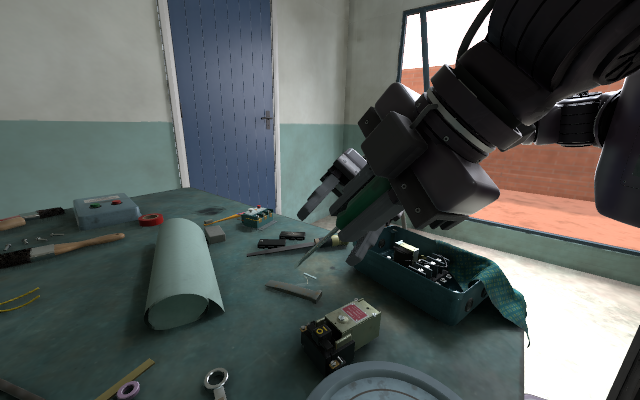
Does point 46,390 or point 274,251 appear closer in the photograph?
point 46,390

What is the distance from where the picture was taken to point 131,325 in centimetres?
39.7

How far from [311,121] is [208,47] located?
1.17m

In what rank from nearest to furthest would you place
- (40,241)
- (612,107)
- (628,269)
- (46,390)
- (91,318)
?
(46,390), (91,318), (612,107), (40,241), (628,269)

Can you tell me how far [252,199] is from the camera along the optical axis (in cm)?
223.1

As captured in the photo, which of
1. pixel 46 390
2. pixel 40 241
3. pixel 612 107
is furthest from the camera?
pixel 40 241

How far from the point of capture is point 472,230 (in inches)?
100.11

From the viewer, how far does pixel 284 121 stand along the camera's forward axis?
7.746ft

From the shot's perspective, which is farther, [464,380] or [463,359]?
[463,359]

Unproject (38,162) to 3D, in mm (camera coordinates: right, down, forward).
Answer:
(-1286, -171, 1193)

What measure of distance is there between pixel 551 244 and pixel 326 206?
2.13 metres

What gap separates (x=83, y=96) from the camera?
1271 millimetres

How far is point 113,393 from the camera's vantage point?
29.5 cm

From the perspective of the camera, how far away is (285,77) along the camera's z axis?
2272 mm

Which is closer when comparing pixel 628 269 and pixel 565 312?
pixel 565 312

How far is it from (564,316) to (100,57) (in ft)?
9.77

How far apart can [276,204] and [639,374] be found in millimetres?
2224

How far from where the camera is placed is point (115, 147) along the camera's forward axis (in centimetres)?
141.0

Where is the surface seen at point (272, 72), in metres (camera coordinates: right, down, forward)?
(-0.390, -1.046, 2.143)

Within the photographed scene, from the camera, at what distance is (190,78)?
5.397 ft

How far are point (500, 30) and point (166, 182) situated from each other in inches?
72.70

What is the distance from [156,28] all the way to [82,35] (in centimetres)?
35.6

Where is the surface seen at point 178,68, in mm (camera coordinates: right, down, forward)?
(-855, -795, 1579)
